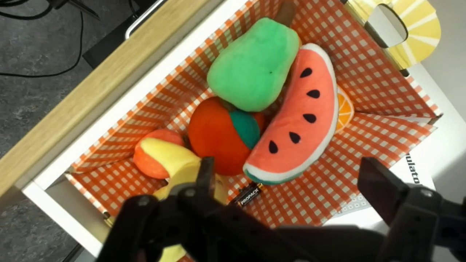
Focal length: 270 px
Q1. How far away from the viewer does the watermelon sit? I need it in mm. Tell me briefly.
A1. 224 millimetres, roughly.

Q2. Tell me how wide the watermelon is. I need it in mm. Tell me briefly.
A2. About 50 millimetres.

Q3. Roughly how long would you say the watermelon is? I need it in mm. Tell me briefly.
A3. 122 millimetres, roughly.

